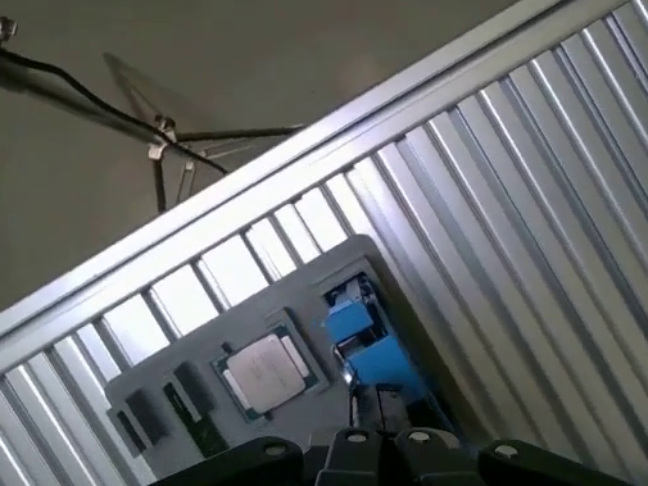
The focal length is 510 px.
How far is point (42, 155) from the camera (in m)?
1.160
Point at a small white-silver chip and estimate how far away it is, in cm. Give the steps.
Position in the image: (263, 369)
Edges: (248, 344), (283, 402)
Apparent size = √((283 − 248)² + (402 − 344)²) = 68 px
Actual size ≈ 4.3 cm
Distance = focal length × actual size ÷ apparent size = 510 × 4.3 ÷ 68 = 32.2 cm
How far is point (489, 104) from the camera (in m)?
0.353
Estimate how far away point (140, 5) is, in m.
1.148
